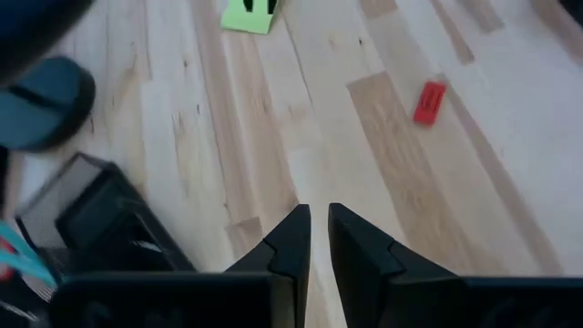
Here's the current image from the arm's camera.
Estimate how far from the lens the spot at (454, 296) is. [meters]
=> Looks like 0.036 m.
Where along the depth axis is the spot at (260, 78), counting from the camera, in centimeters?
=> The camera is 36.4 cm from the spot at (260, 78).
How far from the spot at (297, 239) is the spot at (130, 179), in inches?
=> Close to 13.9 in.
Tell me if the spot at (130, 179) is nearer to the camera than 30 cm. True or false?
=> False.
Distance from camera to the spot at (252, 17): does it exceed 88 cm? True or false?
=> False.
